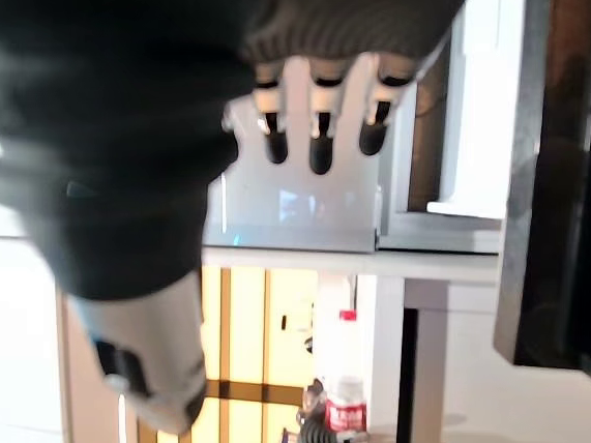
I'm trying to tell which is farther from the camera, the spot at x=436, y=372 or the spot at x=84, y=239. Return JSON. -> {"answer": "spot at x=436, y=372"}
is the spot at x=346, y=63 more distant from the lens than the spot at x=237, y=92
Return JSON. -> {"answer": true}
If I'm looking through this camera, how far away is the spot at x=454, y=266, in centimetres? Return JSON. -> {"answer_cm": 48.2}
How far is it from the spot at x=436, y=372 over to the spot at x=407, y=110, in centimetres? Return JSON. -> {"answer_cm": 45.3}
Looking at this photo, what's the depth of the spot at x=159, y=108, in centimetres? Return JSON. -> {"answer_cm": 5.3}
